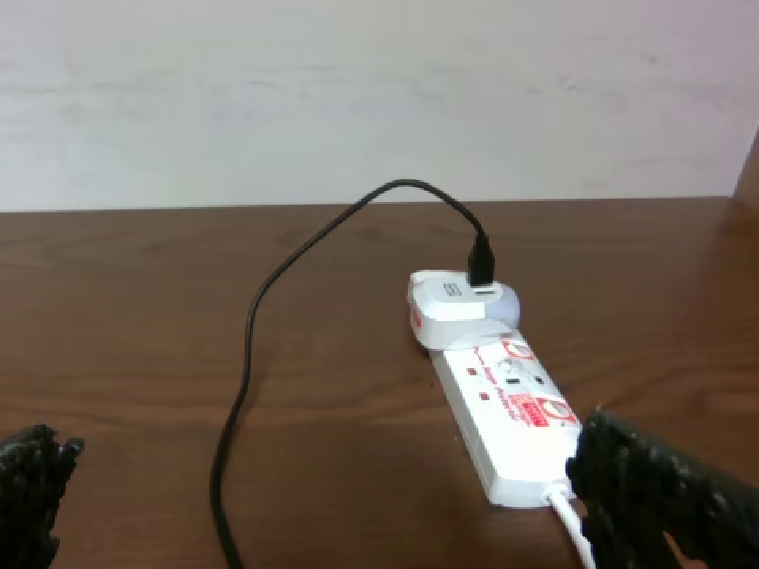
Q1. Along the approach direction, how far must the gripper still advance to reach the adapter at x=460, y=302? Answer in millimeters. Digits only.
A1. 232

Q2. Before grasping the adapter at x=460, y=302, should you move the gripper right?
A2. Yes

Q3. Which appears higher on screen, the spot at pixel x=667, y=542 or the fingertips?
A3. The fingertips

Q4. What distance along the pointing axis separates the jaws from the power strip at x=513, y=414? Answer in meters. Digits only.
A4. 0.166

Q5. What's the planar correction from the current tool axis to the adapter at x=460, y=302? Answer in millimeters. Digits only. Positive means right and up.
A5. (101, -82)

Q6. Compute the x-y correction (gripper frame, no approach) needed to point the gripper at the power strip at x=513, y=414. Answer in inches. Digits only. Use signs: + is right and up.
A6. (4.7, -4.8)

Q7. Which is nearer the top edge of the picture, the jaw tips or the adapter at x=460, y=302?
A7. The adapter at x=460, y=302

